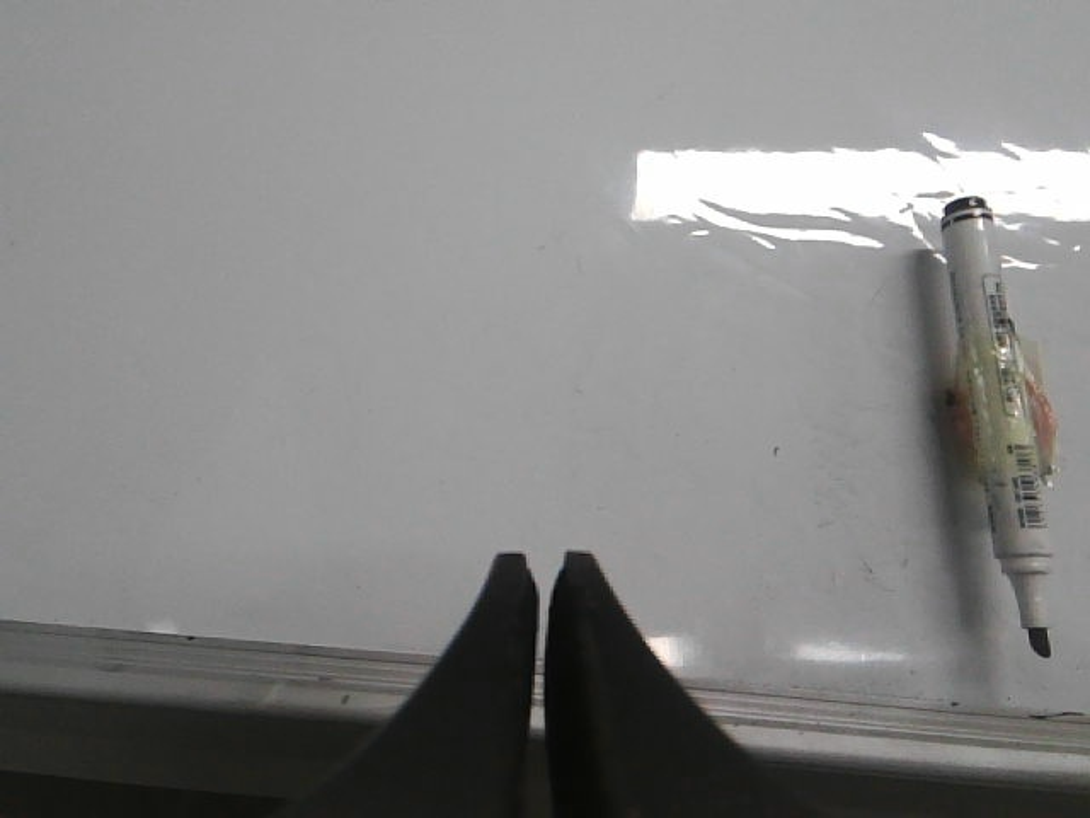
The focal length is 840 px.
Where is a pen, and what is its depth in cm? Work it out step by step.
Position in the image: (997, 382)
Endpoints: (973, 433), (1042, 419)
Size in the image = √((1042 − 973)² + (433 − 419)²) = 70 px
Physical size ≈ 2.2 cm
Depth = focal length × physical size ÷ size in the image = 840 × 2.2 ÷ 70 = 26.4 cm
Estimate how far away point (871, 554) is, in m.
0.26
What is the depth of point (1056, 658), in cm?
25.0
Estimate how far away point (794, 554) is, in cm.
25.7
